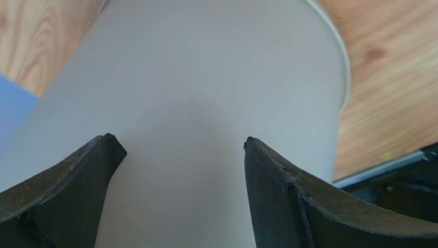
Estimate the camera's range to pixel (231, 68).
The depth is 19.2 cm.
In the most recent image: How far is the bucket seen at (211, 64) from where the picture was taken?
About 18.9 cm.
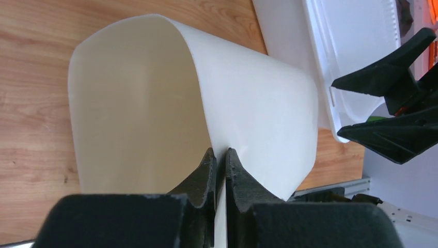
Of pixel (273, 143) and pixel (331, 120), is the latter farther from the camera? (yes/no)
yes
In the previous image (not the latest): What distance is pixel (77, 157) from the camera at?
10.8 cm or so.
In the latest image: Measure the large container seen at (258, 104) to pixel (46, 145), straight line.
roughly 28.1 cm
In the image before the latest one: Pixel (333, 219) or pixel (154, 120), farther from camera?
Pixel (154, 120) lies farther out.
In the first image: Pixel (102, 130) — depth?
15.8 cm or so.
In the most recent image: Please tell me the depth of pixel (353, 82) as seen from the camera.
Close to 32.3 cm.
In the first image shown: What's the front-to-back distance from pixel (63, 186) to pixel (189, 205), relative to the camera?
Estimated 6.1 cm.
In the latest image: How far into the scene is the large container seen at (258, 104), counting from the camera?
I'd say 17.6 cm.
